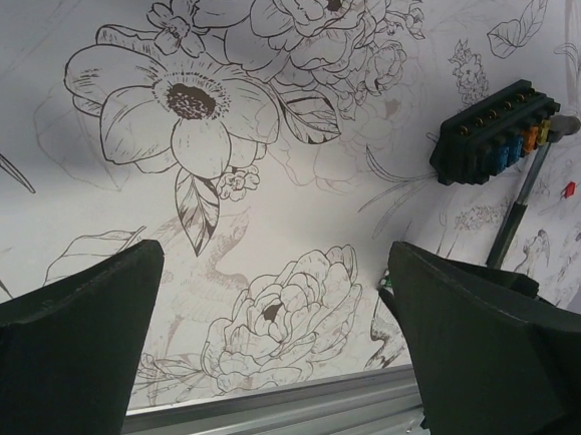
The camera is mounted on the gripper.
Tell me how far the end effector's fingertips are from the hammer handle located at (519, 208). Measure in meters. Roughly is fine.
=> Approx. 0.34 m.
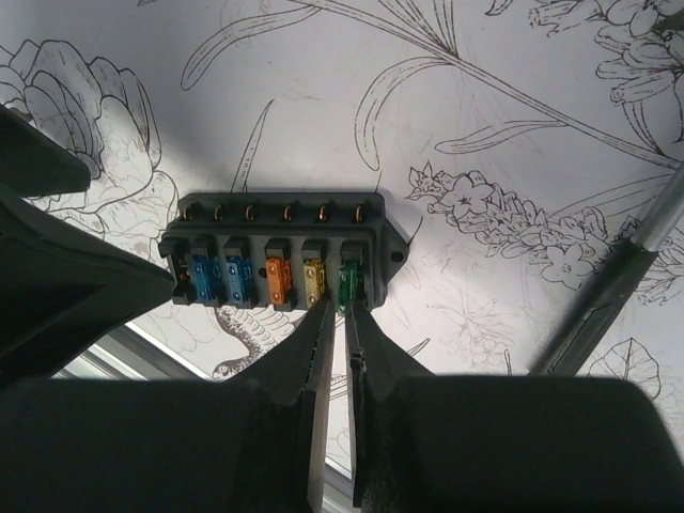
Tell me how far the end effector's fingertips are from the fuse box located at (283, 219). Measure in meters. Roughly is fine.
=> Approx. 0.05 m.
